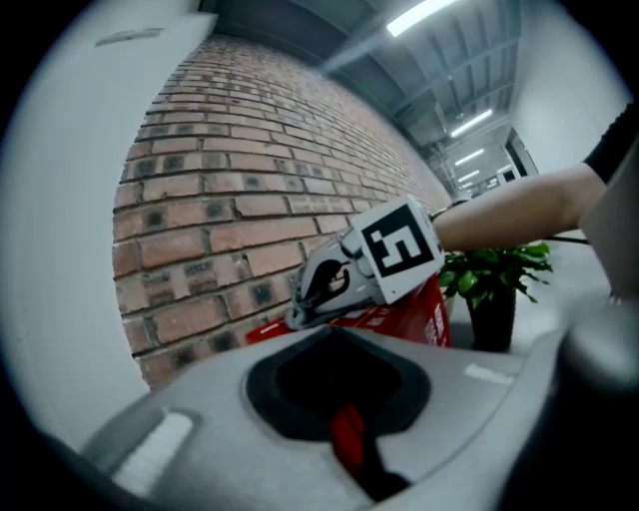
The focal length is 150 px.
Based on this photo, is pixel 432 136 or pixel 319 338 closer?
pixel 319 338

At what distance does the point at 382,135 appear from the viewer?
1172mm

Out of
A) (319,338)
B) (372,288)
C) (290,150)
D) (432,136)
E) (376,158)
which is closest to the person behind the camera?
(319,338)

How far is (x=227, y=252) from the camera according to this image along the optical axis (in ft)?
0.786

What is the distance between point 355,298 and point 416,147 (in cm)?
397.8

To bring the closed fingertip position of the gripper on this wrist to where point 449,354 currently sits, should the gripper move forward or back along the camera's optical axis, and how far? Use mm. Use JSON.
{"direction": "back", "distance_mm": 67}

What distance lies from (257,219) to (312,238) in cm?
13.3

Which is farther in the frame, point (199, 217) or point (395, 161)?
point (395, 161)

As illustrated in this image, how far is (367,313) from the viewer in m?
0.170

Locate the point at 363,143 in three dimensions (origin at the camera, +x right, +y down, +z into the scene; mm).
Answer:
(228, -654, 772)

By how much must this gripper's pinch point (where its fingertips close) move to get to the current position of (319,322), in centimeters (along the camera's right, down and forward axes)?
(-1.7, 4.5, 8.6)

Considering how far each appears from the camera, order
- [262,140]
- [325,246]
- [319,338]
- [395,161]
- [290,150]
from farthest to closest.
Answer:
[395,161] → [290,150] → [262,140] → [325,246] → [319,338]

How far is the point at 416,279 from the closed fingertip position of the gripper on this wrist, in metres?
0.074

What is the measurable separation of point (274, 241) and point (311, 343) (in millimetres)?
254

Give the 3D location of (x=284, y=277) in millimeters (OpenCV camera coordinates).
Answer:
(-83, 52, 292)

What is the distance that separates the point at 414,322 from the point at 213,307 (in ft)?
0.977

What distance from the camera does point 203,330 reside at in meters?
0.183

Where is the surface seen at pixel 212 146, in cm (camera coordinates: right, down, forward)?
(-26.4, -24.7, 25.7)

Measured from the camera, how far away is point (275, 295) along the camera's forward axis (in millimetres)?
271

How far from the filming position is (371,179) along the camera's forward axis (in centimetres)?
66.5

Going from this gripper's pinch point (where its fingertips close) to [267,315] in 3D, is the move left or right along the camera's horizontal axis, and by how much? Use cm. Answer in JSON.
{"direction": "left", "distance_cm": 11.5}

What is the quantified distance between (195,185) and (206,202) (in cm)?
4.6

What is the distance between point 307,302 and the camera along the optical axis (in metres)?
0.203

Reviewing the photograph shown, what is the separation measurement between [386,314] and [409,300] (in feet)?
0.121

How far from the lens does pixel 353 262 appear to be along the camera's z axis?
0.594 ft

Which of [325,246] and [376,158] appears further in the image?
[376,158]

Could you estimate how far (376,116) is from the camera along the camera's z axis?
1.425 meters
